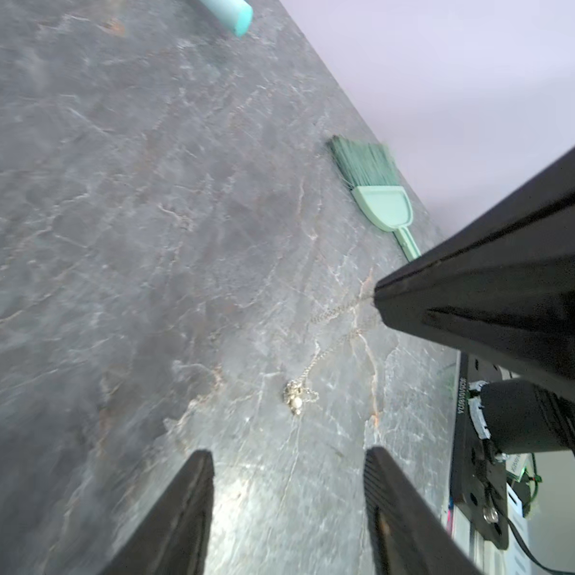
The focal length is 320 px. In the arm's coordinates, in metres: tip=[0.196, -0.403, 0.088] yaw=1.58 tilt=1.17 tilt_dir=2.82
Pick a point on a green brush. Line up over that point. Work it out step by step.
Green brush: pixel (363, 160)
Going straight down, the gripper lands at: (185, 482)
Error right in the picture ≈ 0.160 m
Error up in the picture ≈ 0.316 m
Picture right, in the arm's axes = (cos(yaw), sin(yaw)) = (cos(1.58), sin(1.58)) = (-0.009, 1.000)
Picture up, in the arm's axes = (-sin(yaw), cos(yaw)) = (-1.000, -0.009)
Move = error right * picture right + error up * picture up = 0.160 * (-0.009, 1.000) + 0.316 * (-1.000, -0.009) = (-0.317, 0.157) m
Goal = tip + move = (0.196, -0.403) + (-0.317, 0.157) = (-0.121, -0.246) m
Length of the move = sqrt((-0.317)^2 + 0.157^2) = 0.354 m
Lined up already (within 0.02 m)? 0.354 >= 0.02, so no
